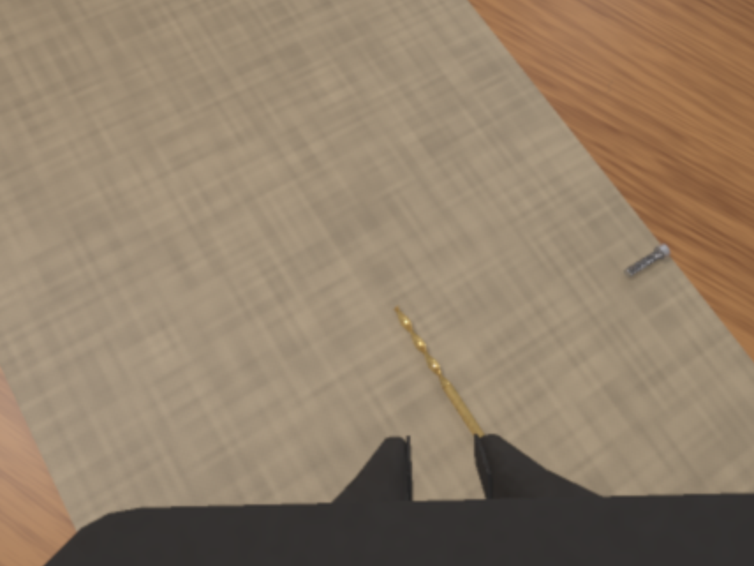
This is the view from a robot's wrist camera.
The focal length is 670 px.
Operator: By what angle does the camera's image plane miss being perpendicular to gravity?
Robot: 20 degrees
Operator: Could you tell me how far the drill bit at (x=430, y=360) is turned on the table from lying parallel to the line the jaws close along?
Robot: 59 degrees
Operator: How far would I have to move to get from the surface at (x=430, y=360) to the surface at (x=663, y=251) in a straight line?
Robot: 4.3 inches
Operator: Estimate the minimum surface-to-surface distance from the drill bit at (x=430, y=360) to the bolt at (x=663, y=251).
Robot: 3.5 inches
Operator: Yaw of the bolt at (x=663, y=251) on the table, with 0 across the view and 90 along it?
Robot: 31 degrees
